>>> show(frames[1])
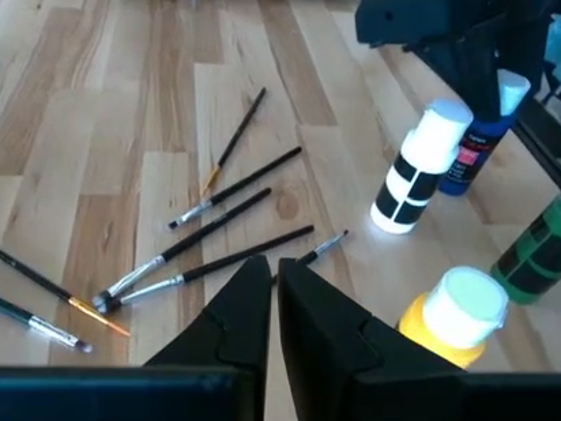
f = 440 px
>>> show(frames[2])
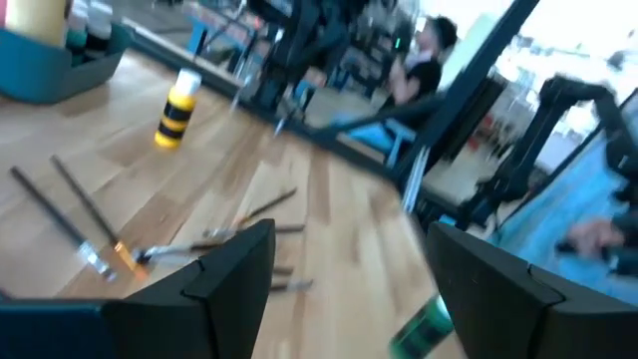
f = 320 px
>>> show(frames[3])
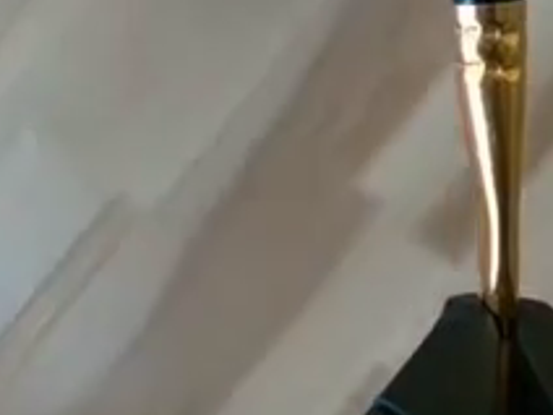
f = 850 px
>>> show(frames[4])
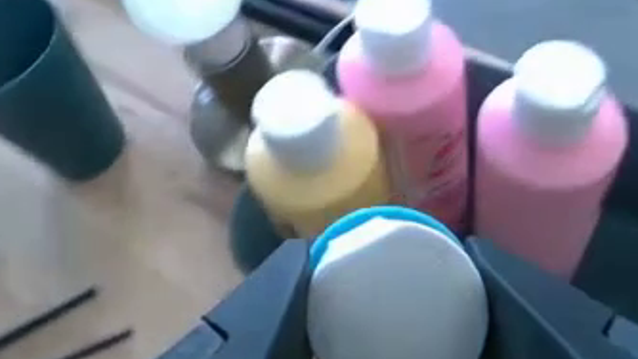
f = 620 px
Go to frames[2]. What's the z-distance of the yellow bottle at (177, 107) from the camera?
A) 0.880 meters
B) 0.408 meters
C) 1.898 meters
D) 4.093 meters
B) 0.408 meters
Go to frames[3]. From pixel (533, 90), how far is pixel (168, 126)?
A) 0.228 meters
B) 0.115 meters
B) 0.115 meters
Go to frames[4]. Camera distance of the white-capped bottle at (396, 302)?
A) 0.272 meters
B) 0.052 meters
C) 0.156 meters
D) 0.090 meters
D) 0.090 meters
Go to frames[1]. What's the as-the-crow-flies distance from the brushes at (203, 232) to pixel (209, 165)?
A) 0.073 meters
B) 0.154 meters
A) 0.073 meters
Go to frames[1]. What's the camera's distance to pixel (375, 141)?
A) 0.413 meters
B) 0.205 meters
A) 0.413 meters
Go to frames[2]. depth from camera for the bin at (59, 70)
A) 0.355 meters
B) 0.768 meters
A) 0.355 meters
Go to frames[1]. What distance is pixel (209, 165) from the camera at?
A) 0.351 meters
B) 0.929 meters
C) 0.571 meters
A) 0.351 meters
